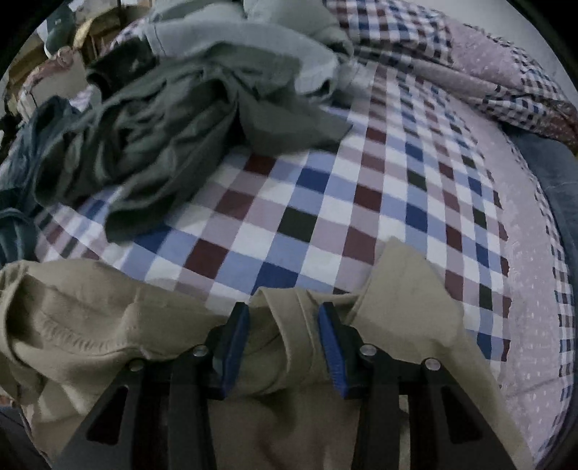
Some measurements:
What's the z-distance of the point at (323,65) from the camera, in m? 0.19 m.
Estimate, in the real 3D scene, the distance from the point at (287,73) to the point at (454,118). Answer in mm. 340 mm.
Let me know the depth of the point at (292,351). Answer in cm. 10 cm.
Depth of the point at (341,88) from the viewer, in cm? 21 cm.
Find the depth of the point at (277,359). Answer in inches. 4 in.
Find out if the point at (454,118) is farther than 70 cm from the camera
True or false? False.
